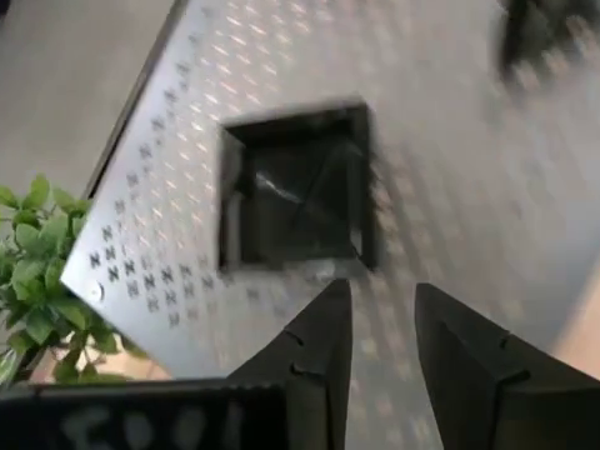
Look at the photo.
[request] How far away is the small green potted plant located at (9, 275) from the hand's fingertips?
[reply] Approx. 29.9 centimetres.
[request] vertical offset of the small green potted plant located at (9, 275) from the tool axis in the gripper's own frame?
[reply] Down: 7.0 centimetres.
